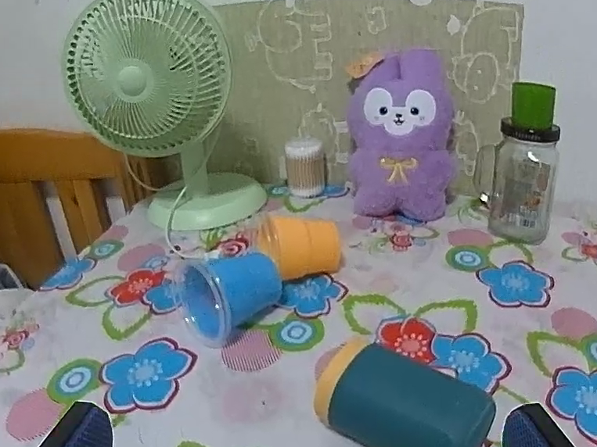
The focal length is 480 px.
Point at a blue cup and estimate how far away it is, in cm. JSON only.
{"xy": [224, 295], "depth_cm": 38.9}
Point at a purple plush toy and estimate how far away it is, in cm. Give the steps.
Pixel: (403, 165)
Edges: (353, 138), (449, 133)
Size in the image = √((449 - 353)² + (138 - 133)²) = 96 px
Real size ≈ 12.5 cm
Distance = focal length × real size / size in the image = 480 × 12.5 / 96 = 62.5 cm
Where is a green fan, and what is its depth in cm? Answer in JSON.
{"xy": [146, 62], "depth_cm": 48.1}
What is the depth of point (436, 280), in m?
0.489
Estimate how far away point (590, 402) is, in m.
0.322
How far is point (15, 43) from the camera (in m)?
0.721
